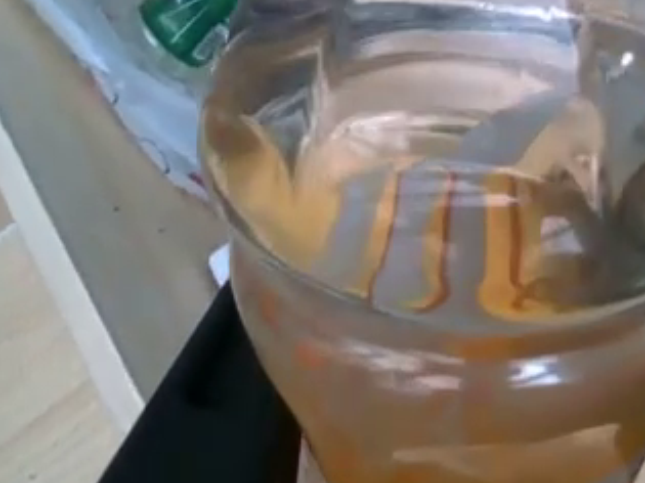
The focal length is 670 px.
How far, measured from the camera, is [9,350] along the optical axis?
0.35 m

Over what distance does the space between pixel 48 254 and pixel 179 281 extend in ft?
0.28

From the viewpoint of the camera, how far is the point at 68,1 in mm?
488

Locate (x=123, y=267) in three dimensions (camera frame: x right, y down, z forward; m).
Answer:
(-0.106, 0.014, 0.385)

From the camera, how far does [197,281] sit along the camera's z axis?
1.407 feet

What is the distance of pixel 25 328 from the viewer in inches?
13.76

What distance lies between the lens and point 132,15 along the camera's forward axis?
0.57 m

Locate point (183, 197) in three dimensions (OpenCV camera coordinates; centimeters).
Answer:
(-9.2, -3.0, 47.2)

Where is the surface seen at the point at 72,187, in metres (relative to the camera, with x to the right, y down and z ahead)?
(-0.135, -0.030, 0.392)

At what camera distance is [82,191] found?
397 mm

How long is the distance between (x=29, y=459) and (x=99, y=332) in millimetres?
71

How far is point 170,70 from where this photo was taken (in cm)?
57.5

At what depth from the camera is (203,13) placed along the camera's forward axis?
54.9cm

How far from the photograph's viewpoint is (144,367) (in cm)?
35.3

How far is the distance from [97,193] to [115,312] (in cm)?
8.1
